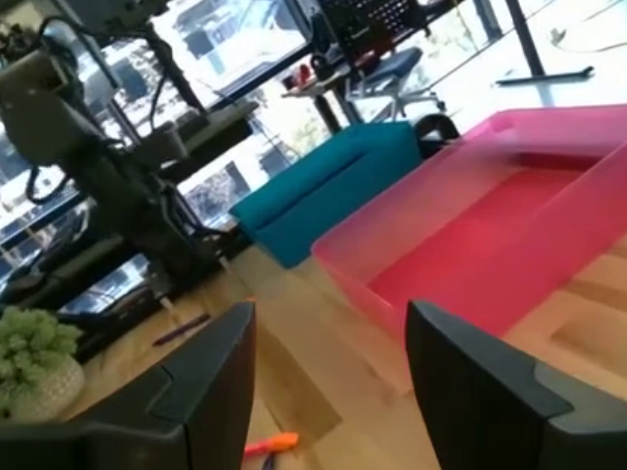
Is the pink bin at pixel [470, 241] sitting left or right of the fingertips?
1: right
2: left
1

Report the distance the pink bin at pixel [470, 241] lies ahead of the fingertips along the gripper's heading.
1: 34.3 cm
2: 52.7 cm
1

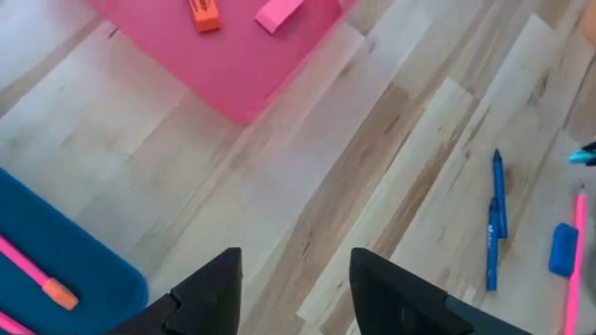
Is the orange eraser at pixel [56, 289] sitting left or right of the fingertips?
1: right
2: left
2

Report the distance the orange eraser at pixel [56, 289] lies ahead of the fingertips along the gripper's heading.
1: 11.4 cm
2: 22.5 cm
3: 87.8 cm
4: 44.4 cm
1

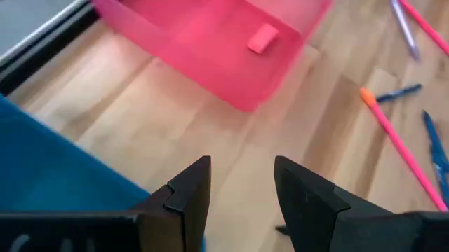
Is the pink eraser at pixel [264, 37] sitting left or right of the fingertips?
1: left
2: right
2

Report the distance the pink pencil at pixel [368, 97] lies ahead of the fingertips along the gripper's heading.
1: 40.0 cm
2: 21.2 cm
2

